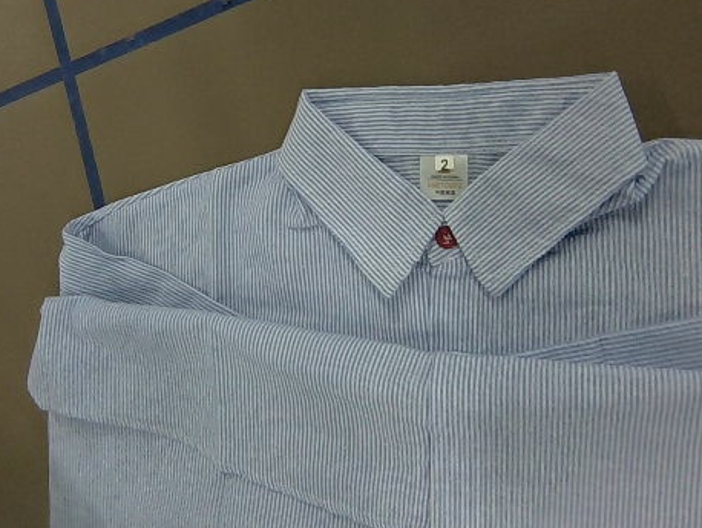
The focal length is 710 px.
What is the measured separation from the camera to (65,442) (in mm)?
461

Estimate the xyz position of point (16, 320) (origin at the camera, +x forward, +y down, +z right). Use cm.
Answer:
(47.9, 3.9, -23.2)

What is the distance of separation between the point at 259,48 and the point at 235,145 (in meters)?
0.058

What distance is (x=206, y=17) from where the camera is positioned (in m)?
0.409

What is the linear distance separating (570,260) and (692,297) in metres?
0.053

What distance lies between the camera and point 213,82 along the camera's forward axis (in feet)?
1.352

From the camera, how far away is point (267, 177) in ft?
1.314

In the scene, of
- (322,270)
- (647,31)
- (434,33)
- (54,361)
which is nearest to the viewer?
(647,31)

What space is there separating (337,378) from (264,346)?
45 mm

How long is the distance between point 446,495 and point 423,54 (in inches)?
8.70

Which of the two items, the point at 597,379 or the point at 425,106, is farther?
the point at 425,106

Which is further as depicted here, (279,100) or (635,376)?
(279,100)

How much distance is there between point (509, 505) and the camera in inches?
13.23

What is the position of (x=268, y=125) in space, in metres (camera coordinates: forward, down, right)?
(0.405, -0.080, -0.048)

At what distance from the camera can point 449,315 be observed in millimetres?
376

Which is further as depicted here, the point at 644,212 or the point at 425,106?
the point at 425,106

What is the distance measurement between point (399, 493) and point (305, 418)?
0.194ft

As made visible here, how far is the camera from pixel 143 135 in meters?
0.431

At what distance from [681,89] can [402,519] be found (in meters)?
0.245

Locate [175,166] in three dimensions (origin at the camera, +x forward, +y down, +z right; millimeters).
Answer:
(425, -60, -107)

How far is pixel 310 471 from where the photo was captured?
37.9 centimetres

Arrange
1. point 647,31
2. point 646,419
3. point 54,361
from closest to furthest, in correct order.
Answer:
1. point 646,419
2. point 647,31
3. point 54,361

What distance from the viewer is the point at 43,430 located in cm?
48.0
